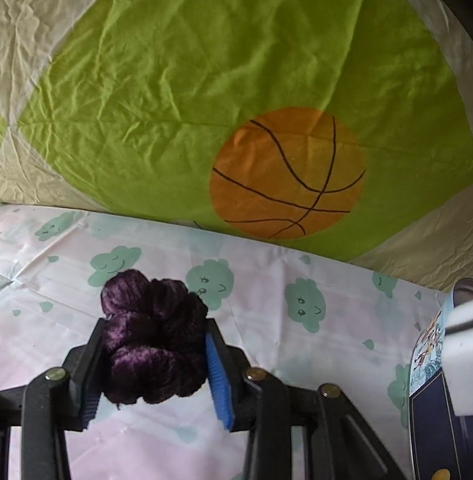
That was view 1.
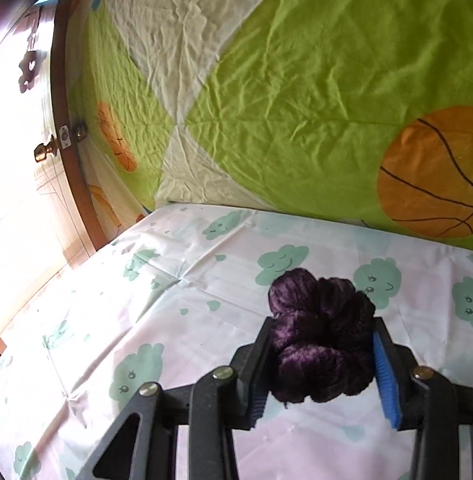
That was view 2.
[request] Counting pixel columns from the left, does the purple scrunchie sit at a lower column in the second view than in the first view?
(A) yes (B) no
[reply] (B) no
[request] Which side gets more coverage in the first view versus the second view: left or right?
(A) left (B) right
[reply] (B) right
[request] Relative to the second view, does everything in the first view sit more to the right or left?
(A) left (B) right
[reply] (A) left
